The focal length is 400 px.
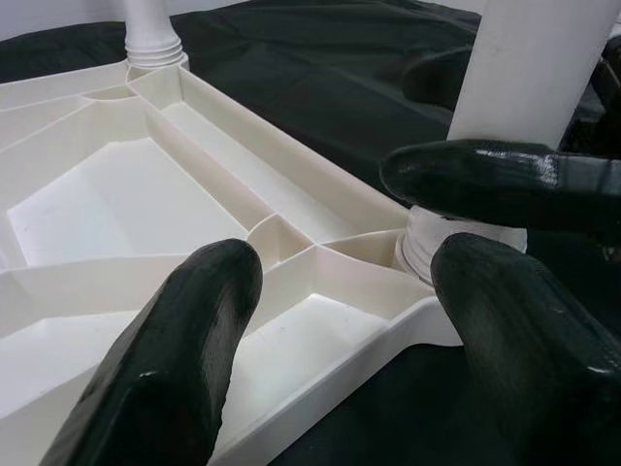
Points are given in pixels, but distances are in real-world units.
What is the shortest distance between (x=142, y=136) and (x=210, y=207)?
101 millimetres

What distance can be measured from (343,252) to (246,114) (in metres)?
0.134

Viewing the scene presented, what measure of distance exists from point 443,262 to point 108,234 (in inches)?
6.82

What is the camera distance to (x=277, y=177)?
0.788 feet

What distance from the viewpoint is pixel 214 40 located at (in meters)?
0.446

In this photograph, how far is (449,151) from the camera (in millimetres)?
117

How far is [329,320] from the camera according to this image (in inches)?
6.34

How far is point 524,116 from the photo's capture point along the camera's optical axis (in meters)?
0.111

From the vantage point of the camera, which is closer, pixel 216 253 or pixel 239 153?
pixel 216 253

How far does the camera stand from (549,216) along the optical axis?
0.362 feet

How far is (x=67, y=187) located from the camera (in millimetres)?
231

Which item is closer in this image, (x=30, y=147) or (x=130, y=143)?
(x=30, y=147)

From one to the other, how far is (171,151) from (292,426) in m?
0.199

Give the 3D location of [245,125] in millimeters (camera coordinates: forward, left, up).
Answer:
(259, 47, 70)

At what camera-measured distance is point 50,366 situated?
0.461ft

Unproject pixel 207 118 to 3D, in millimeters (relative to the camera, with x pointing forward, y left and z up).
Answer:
(288, 81, 84)

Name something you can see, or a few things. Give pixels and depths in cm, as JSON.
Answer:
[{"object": "corner socket", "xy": [426, 243], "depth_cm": 14.9}]

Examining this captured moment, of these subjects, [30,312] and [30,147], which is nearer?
[30,312]
